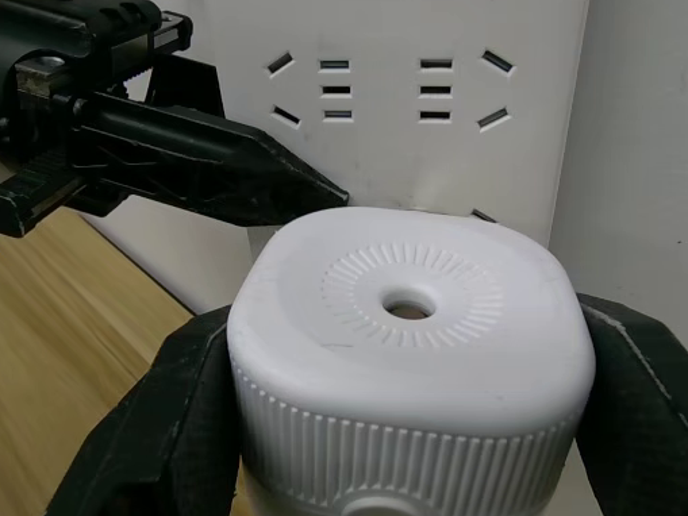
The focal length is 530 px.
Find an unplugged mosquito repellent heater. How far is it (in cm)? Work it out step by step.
Pixel: (411, 349)
Edge pixels: (236, 376), (579, 417)
Size in pixels = sqrt((579 - 236)**2 + (417 - 376)**2) = 345 px
Real size ~ 4.8 cm
Distance = focal length * real size / size in pixels = 530 * 4.8 / 345 = 7.4 cm
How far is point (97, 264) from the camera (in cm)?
50.8
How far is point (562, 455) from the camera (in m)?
0.076
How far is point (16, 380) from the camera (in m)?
0.407
